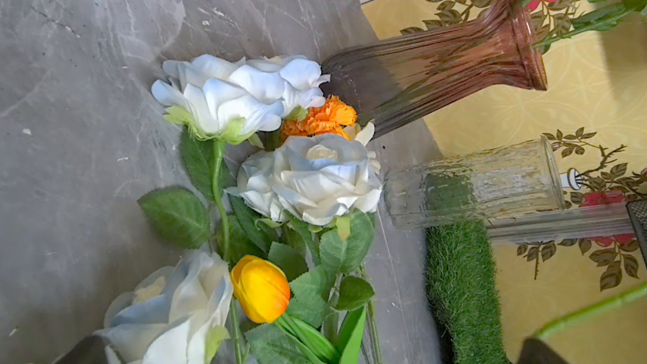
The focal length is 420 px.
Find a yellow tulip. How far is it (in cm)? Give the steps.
Pixel: (258, 279)
Edge pixels: (244, 256), (277, 317)
Apparent size = sqrt((277 - 244)^2 + (317 - 256)^2) = 69 px
Actual size ≈ 4.4 cm
Distance = focal length * actual size / apparent size = 420 * 4.4 / 69 = 26.8 cm
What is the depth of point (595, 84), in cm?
67.4
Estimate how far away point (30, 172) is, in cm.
21.6
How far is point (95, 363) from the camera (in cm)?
9.2
